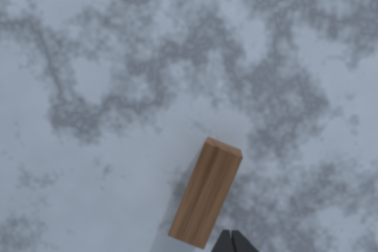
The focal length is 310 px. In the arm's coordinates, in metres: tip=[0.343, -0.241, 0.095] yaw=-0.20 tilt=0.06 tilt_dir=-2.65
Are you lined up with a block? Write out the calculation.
Block: at (205, 192)
Where the gripper would land: (229, 179)
Gap right in the picture ≈ -0.016 m
Gap up in the picture ≈ -0.001 m
Picture right, in the arm's axes = (cos(yaw), sin(yaw)) = (cos(-0.20), sin(-0.20)) = (0.980, -0.199)
Picture up, in the arm's axes = (-sin(yaw), cos(yaw)) = (0.199, 0.980)
Move = gap right × picture right + gap up × picture up = -0.016 × (0.980, -0.199) + (-0.001) × (0.199, 0.980) = (-0.016, 0.002) m
New position = tip + move = (0.343, -0.241) + (-0.016, 0.002) = (0.327, -0.239) m
Length of the move = √((-0.016)² + 0.002²) = 0.016 m
Lined up (within 0.02 m)? 0.016 < 0.02, so yes
